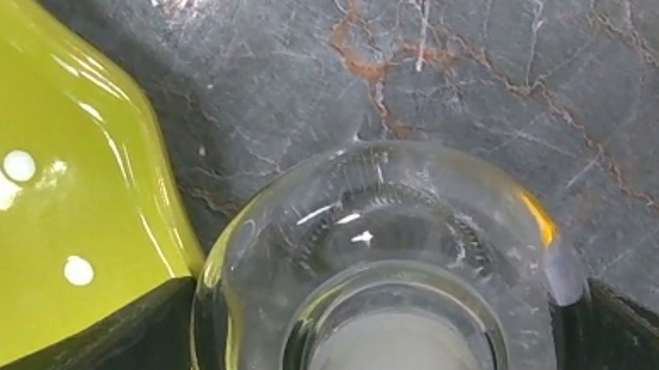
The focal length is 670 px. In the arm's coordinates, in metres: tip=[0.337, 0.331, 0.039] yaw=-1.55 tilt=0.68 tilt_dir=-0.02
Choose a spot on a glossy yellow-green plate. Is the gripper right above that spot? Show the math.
Glossy yellow-green plate: pixel (17, 210)
Where the gripper would land: (383, 295)
Offset right in the image: about -0.087 m
Offset up in the image: about 0.018 m
Image right, in the arm's axes = (cos(yaw), sin(yaw)) = (cos(-1.55), sin(-1.55)) = (0.021, -1.000)
Image up, in the arm's axes = (-sin(yaw), cos(yaw)) = (1.000, 0.021)
Move = offset right * image right + offset up * image up = -0.087 * (0.021, -1.000) + 0.018 * (1.000, 0.021) = (0.016, 0.087) m
New position = tip + move = (0.337, 0.331) + (0.016, 0.087) = (0.353, 0.418) m
Length of the move = sqrt(0.016^2 + 0.087^2) = 0.088 m
Lined up (within 0.02 m)? 0.088 >= 0.02, so no
